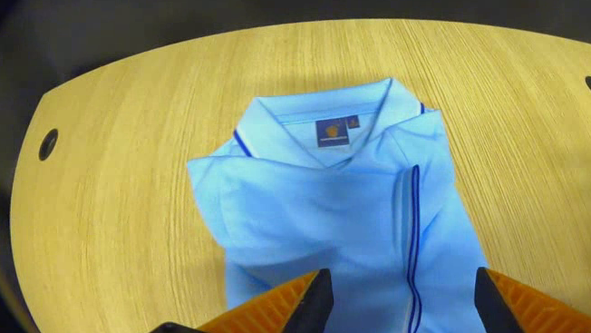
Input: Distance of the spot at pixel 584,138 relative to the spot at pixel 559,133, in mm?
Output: 40
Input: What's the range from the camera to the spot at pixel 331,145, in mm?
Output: 243
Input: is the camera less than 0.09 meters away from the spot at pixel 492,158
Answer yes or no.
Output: No
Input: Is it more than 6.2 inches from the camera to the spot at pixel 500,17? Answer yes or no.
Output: Yes
